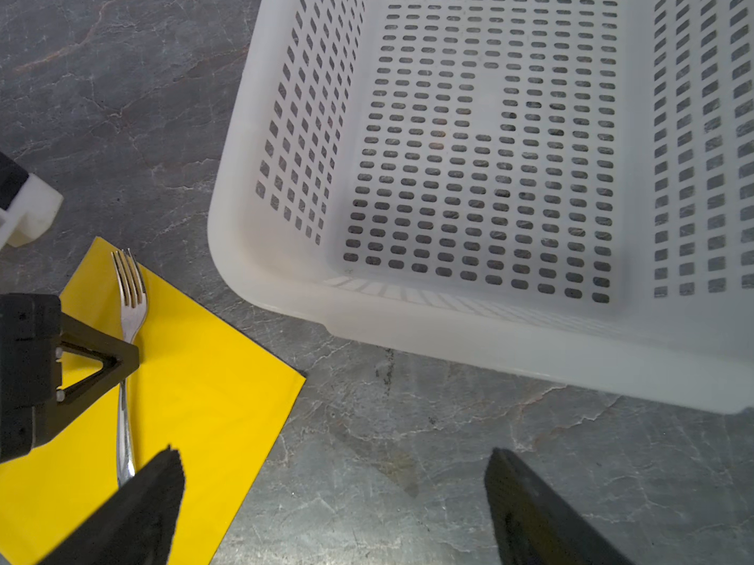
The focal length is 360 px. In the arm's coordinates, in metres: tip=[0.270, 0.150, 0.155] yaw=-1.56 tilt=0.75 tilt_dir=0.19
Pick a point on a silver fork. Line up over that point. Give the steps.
Silver fork: at (128, 269)
Spot straight below the gripper: (366, 411)
Offset right in the image ~ -0.180 m
Offset up in the image ~ 0.095 m
Image right, in the arm's axes = (cos(yaw), sin(yaw)) = (cos(-1.56), sin(-1.56)) = (0.011, -1.000)
Image up, in the arm's axes = (-sin(yaw), cos(yaw)) = (1.000, 0.011)
Move = offset right * image right + offset up * image up = -0.180 * (0.011, -1.000) + 0.095 * (1.000, 0.011) = (0.093, 0.181) m
Goal = tip + move = (0.270, 0.150) + (0.093, 0.181) = (0.363, 0.331) m
Distance to move = sqrt(0.093**2 + 0.181**2) = 0.203 m
Lined up to begin with (within 0.02 m)? 0.203 >= 0.02, so no
